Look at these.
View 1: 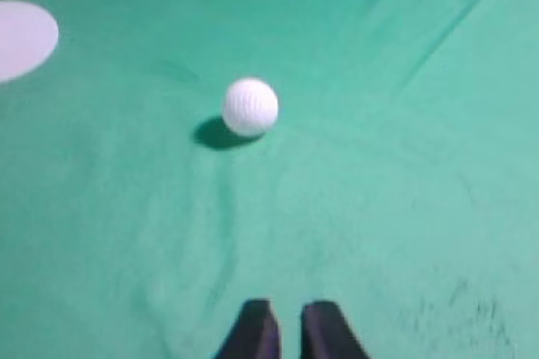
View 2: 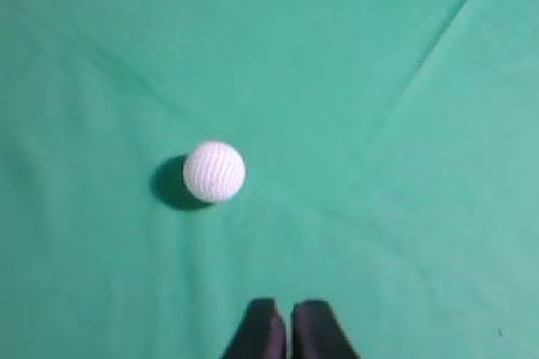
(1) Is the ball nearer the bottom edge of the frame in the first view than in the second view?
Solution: no
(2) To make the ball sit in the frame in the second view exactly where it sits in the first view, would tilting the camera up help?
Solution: no
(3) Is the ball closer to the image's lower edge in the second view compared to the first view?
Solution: yes
